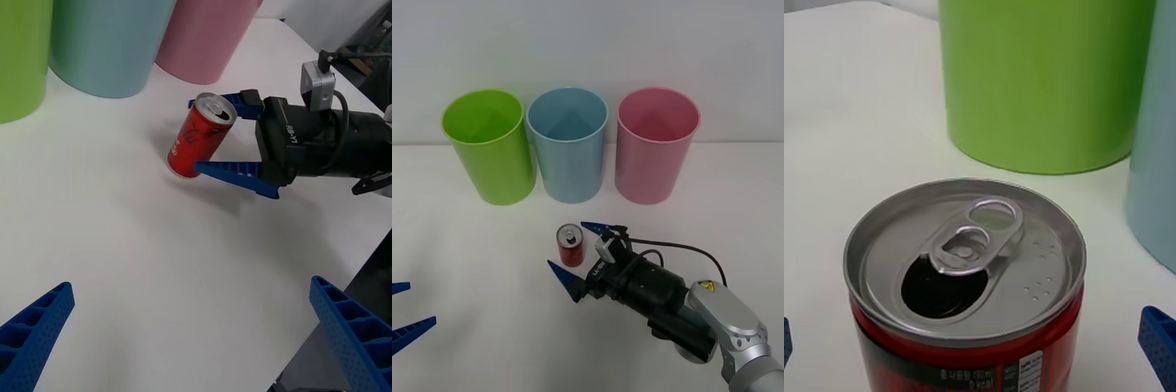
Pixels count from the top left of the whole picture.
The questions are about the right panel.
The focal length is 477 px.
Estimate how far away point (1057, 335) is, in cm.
9.0
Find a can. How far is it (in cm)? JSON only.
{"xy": [967, 345], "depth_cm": 8.3}
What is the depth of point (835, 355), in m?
0.204
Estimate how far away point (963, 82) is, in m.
0.315
